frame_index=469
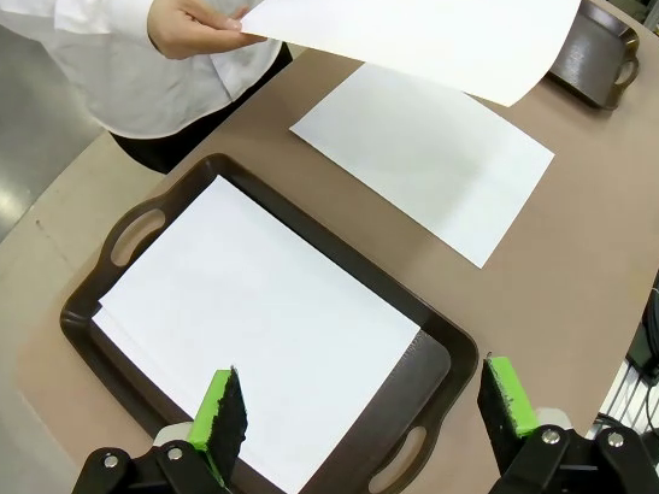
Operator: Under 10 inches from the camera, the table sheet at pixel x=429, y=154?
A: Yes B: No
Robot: B
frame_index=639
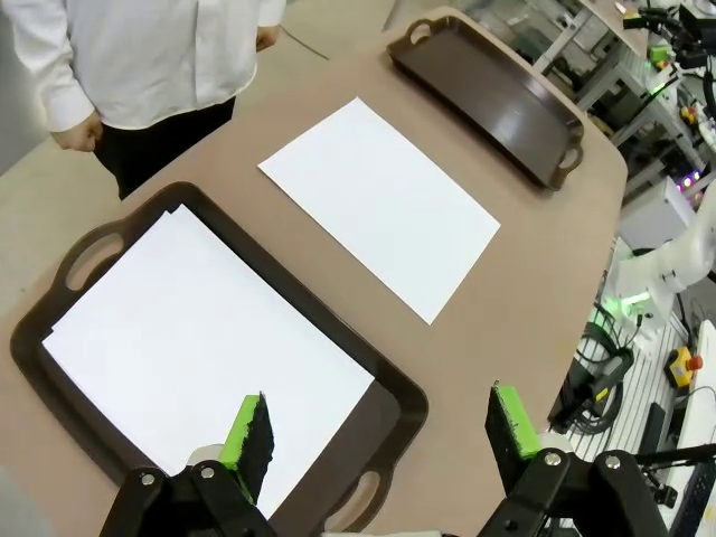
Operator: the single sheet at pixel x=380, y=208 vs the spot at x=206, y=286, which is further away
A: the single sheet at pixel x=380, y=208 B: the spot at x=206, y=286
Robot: A
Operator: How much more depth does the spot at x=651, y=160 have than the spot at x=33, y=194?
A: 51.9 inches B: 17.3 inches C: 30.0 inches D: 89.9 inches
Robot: C
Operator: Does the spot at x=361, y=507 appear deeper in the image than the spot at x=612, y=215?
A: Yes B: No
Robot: B
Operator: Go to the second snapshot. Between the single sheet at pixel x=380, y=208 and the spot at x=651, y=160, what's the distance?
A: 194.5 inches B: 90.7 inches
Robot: B
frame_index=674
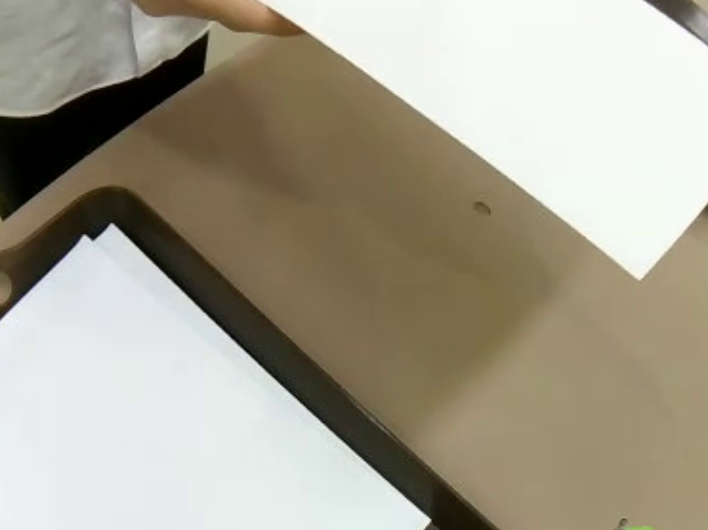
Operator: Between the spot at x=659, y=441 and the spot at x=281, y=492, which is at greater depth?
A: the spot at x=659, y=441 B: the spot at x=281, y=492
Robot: A
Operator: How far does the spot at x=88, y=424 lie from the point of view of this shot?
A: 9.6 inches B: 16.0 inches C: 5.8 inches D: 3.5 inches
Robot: B
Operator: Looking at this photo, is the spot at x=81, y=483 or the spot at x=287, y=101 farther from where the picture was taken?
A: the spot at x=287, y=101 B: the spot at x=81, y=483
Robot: A
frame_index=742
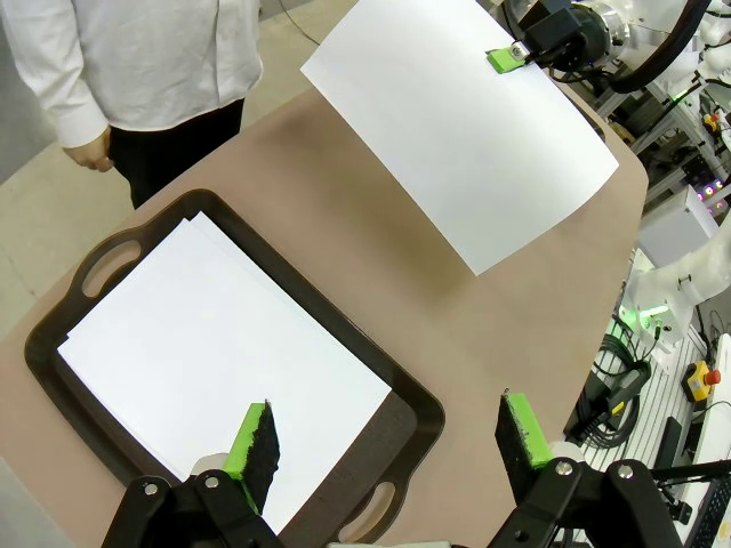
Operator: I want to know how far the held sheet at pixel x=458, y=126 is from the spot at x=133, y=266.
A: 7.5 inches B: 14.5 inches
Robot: B
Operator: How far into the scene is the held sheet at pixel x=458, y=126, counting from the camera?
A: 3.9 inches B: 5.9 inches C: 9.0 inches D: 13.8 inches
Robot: D
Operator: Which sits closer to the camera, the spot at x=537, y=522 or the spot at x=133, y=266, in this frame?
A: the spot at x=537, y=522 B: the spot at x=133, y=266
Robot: A
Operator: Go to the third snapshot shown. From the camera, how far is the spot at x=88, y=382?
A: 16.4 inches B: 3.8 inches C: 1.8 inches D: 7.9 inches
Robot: A
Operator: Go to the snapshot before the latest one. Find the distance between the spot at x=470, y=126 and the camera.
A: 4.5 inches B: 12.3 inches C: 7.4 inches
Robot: B
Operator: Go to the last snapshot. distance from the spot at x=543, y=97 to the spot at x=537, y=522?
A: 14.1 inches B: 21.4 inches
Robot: A
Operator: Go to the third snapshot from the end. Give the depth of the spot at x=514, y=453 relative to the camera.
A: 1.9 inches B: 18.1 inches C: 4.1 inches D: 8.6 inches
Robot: C
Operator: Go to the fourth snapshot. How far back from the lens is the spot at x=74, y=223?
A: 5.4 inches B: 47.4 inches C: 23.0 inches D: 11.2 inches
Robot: B
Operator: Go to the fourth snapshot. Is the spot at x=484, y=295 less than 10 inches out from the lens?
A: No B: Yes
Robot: A
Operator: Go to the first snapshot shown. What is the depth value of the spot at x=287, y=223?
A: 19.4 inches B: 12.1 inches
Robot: A
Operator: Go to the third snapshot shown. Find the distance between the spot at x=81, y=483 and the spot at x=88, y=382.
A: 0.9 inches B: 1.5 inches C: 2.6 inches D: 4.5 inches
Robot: C
